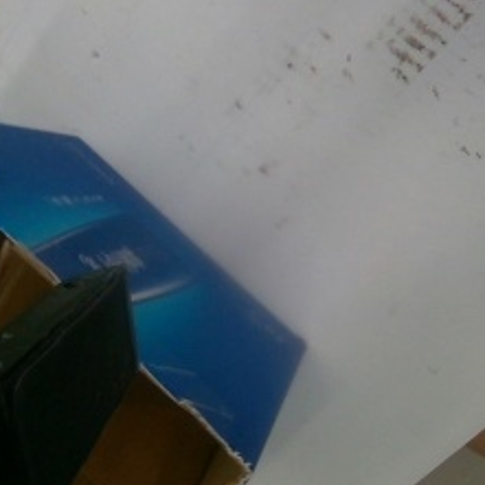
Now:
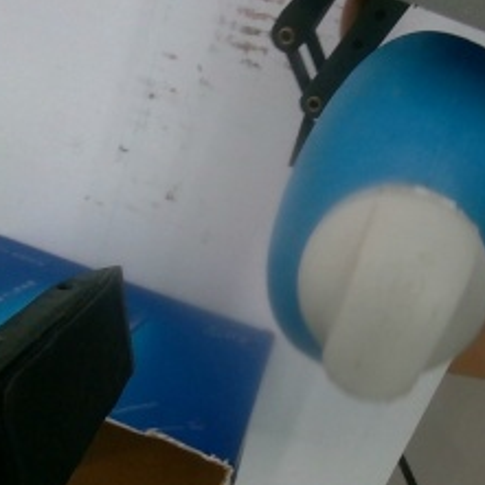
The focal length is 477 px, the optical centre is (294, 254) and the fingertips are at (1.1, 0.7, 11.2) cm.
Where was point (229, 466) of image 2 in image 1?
[249, 470]
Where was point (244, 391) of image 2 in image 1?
[272, 393]
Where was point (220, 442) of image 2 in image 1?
[244, 439]
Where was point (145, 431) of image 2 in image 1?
[180, 400]
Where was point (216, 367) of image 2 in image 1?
[251, 357]
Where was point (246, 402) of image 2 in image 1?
[273, 406]
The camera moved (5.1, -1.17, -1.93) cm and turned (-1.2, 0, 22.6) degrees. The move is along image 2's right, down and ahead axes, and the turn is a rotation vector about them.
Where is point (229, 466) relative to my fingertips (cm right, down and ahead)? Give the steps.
Same point in image 1: (249, 470)
Lens distortion: small
With the camera's turn undone = (249, 470) rotated by (1.2, 0, -22.6) degrees = (333, 459)
Disparity in x = 333 − 229 = 104 px
Pixels from centre = 333 − 294 = 39 px
Depth = (focal length × move right − pixels from centre × move ahead) ÷ disparity = (477 × 5.1 − 39 × (-1.93)) ÷ 104 = (2432.7 − (-75.27)) ÷ 104 = 2507.97 ÷ 104 = 24.1 cm
Right of the camera = (x − centre x) × depth ÷ focal length = (229 − 294) × 24.1 ÷ 477 = -3.3 cm
Down from the camera = (y − centre y) × depth ÷ focal length = (466 − 254) × 24.1 ÷ 477 = 10.7 cm
From the fingertips = (right, down, depth) − fingertips = (-3.3, 10.7, 24.1) − (1.1, 0.7, 11.2) = (-4.4, 10.0, 12.9) cm
Between the fingers? no
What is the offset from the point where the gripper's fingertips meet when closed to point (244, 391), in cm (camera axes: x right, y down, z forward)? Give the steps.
Same point in image 1: (272, 393)
Lens distortion: small
With the camera's turn undone = (272, 393) rotated by (1.2, 0, -22.6) degrees = (325, 380)
Disparity in x = 325 − 244 = 81 px
Pixels from centre = 325 − 294 = 31 px
Depth = (focal length × move right − pixels from centre × move ahead) ÷ disparity = (477 × 5.1 − 31 × (-1.93)) ÷ 81 = (2432.7 − (-59.83)) ÷ 81 = 2492.53 ÷ 81 = 30.8 cm
Right of the camera = (x − centre x) × depth ÷ focal length = (244 − 294) × 30.8 ÷ 477 = -3.2 cm
Down from the camera = (y − centre y) × depth ÷ focal length = (391 − 254) × 30.8 ÷ 477 = 8.8 cm
From the fingertips = (right, down, depth) − fingertips = (-3.2, 8.8, 30.8) − (1.1, 0.7, 11.2) = (-4.3, 8.1, 19.6) cm
Between the fingers? no
